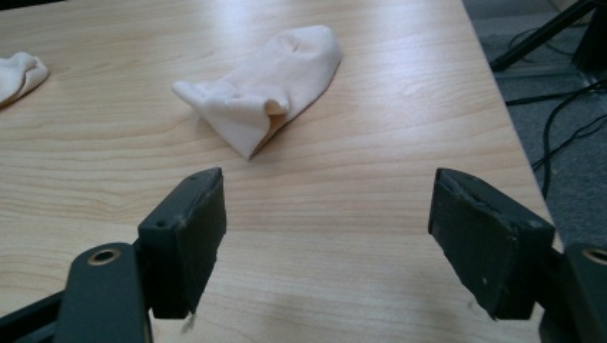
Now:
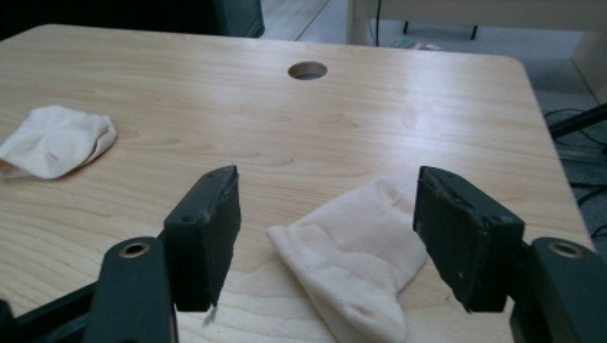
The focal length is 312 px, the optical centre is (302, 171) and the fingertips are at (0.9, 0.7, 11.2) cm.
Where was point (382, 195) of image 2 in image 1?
[283, 43]
